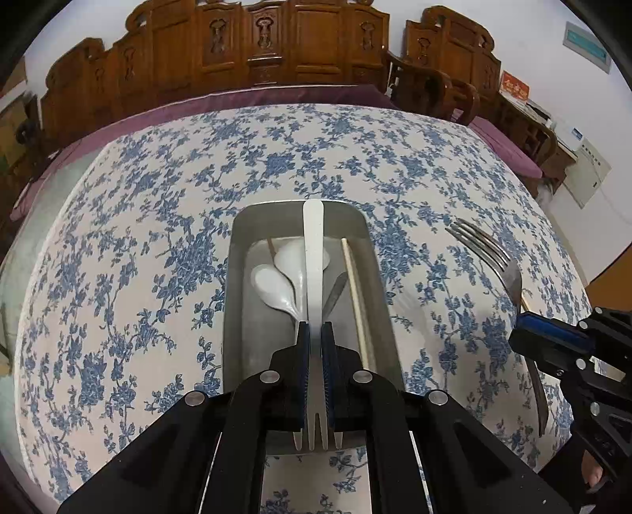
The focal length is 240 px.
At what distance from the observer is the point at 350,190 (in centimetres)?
32.2

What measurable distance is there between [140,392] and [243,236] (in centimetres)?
19.2

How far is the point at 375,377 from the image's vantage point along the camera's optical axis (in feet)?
0.26

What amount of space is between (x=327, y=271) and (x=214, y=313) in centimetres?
12.2

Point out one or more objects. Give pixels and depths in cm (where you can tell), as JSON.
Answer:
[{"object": "grey tray", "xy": [237, 277], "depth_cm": 21.1}, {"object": "chopstick", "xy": [357, 301], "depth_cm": 23.1}, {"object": "white plastic fork", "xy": [314, 253]}]

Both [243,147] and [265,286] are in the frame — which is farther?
[243,147]

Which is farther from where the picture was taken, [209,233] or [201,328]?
[209,233]

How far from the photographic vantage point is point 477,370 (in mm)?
200

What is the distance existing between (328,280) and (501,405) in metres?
0.25

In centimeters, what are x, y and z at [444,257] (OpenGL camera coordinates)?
(16.1, 1.4, -27.3)

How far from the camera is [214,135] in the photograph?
0.40 meters

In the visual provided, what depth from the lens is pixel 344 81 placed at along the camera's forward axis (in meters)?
0.92

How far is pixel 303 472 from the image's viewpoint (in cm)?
14.9

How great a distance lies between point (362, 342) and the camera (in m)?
0.21

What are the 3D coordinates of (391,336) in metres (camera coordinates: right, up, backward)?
(0.059, -0.052, -0.178)

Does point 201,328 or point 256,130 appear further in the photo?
point 256,130

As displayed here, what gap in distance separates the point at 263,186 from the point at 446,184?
30.4 centimetres

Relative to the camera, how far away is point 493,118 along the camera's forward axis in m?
1.01
